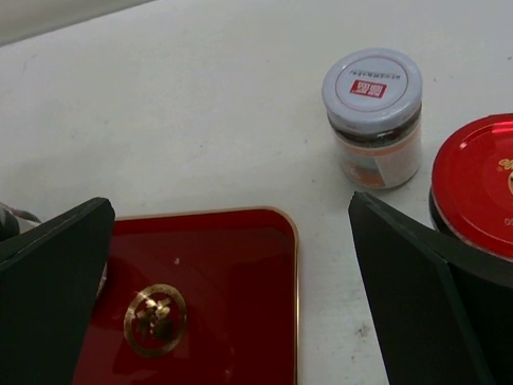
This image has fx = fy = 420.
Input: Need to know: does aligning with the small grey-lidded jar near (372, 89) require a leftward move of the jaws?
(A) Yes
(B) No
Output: B
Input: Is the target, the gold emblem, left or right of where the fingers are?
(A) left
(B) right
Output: A
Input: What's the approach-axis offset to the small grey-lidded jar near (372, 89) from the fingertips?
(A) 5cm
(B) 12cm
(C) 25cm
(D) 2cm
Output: B
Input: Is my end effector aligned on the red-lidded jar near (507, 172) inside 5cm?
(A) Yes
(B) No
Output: B
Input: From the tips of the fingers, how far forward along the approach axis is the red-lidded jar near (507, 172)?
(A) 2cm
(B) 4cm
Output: A
